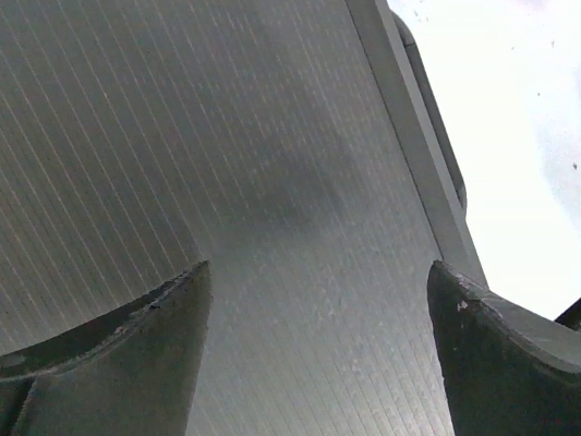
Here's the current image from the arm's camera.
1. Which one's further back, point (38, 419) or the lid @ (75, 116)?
lid @ (75, 116)
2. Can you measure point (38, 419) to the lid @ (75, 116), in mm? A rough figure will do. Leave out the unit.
99
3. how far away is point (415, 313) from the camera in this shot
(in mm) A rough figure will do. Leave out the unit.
178
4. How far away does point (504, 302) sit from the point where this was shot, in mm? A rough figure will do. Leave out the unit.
104
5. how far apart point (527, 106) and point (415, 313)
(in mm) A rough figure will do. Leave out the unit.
201
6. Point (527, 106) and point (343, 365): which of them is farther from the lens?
point (527, 106)
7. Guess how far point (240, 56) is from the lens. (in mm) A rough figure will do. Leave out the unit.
150
